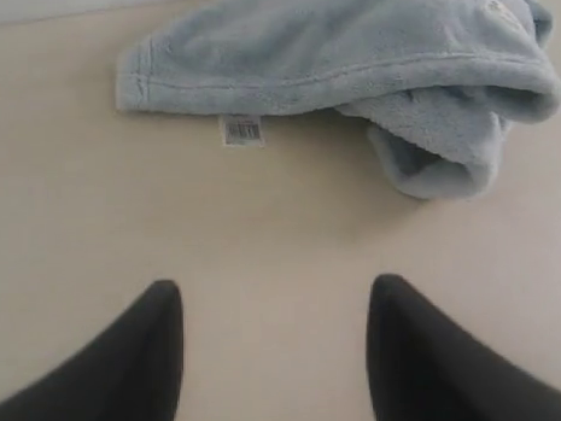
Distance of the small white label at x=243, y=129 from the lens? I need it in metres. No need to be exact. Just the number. 0.39
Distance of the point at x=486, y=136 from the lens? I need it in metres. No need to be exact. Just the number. 0.36
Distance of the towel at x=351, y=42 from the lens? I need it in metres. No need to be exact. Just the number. 0.37
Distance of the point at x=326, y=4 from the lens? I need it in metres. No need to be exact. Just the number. 0.38
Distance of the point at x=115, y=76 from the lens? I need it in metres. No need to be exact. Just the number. 0.39
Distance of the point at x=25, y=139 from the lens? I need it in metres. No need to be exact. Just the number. 0.35
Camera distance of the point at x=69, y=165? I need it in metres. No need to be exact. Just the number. 0.34
